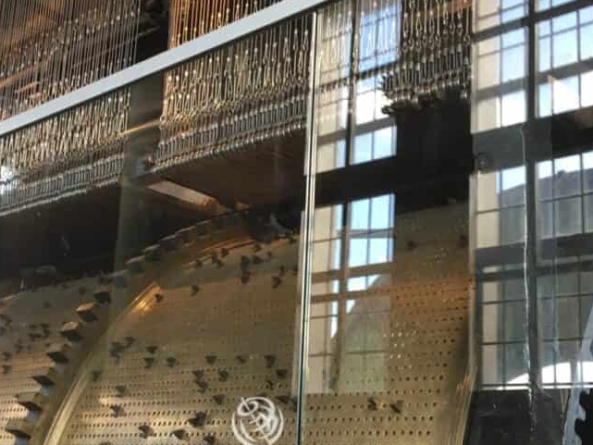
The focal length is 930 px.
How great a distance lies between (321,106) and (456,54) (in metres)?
0.30

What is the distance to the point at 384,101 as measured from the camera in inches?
75.0

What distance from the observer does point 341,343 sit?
1790mm

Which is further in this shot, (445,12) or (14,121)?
(14,121)

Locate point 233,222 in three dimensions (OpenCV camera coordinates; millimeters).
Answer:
(-158, 0, 2332)

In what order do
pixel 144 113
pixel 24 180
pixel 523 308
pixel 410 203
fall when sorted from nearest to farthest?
pixel 523 308 → pixel 410 203 → pixel 144 113 → pixel 24 180

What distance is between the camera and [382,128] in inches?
73.7

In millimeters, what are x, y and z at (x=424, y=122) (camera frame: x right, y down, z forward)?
(251, -197, 1850)

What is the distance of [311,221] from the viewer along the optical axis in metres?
1.89

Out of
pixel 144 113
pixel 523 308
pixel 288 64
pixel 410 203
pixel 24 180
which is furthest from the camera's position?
pixel 24 180

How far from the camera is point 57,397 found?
2.74 m

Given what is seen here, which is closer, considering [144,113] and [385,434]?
[385,434]

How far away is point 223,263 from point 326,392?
2.16 feet

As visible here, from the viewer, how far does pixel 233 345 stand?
2.17 m

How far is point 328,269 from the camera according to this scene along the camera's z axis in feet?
5.98

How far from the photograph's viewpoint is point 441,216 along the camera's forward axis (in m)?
1.77

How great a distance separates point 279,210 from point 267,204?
0.32 feet

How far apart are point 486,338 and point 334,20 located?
2.36ft

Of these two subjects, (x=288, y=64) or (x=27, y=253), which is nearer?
(x=288, y=64)

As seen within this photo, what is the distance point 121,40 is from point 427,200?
6.56ft

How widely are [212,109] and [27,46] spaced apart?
1.47 meters

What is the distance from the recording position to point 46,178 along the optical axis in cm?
320

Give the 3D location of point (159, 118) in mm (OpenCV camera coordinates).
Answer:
(-393, -297, 2662)
